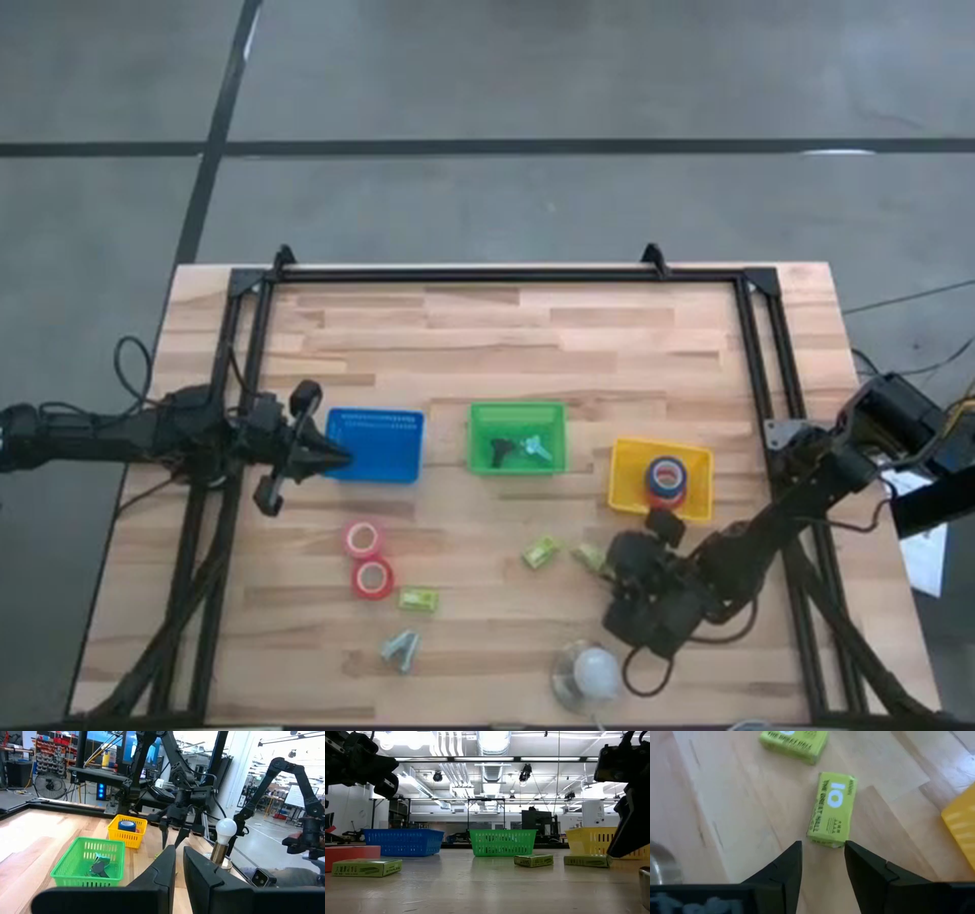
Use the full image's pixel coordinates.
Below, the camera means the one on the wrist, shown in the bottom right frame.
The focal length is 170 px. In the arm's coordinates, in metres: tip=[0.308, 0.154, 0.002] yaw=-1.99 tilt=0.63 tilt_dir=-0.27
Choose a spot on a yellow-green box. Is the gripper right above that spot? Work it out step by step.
Yellow-green box: at (832, 807)
Spot straight below the gripper: (828, 851)
Gap right in the picture: about 0.004 m
Gap up in the picture: about 0.029 m
Picture right, in the arm's axes = (cos(yaw), sin(yaw)) = (cos(-1.99), sin(-1.99)) = (-0.407, -0.913)
Picture up, in the arm's axes = (-sin(yaw), cos(yaw)) = (0.913, -0.407)
Move = gap right * picture right + gap up * picture up = 0.004 * (-0.407, -0.913) + 0.029 * (0.913, -0.407) = (0.025, -0.015) m
Goal = tip + move = (0.308, 0.154) + (0.025, -0.015) = (0.333, 0.139) m
Distance to move = sqrt(0.025^2 + (-0.015)^2) = 0.029 m
Lined up (within 0.02 m)? 0.029 >= 0.02, so no
